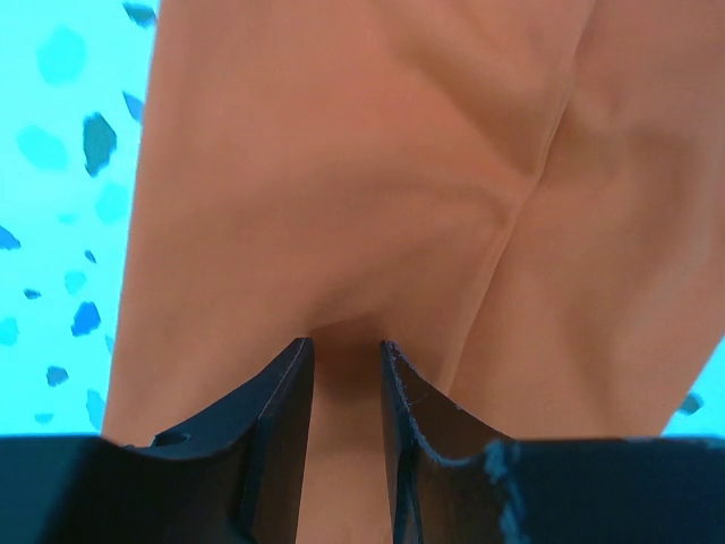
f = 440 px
I want to know how far the spot at (274, 161) is from the spot at (607, 189). Use centimeters. Roughly is fine. Say it as you would aloud.
Eleven centimetres

the camera and the spot at (287, 394) more than 3.9 centimetres apart? True or false?
True

Could you estimate how far the spot at (607, 189) is from the camera in centimeters? Roughly is fine. Say it as you would aloud.
Fourteen centimetres

